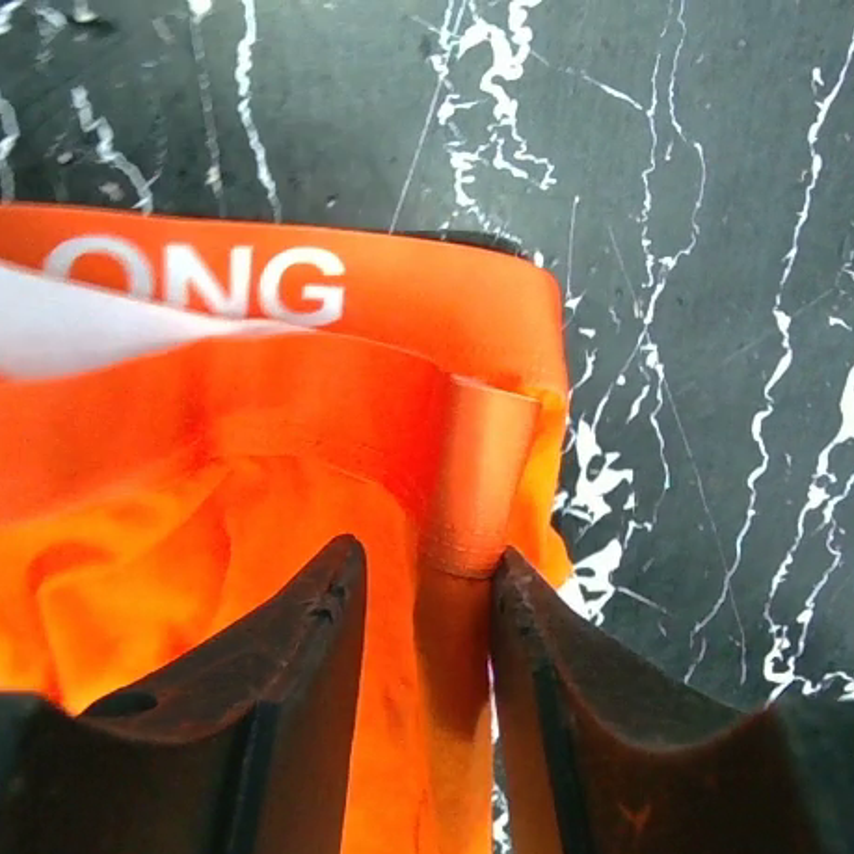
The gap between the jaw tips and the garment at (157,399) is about 5.9 cm.
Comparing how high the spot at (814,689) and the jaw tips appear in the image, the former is lower.
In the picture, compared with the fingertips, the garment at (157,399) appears higher.
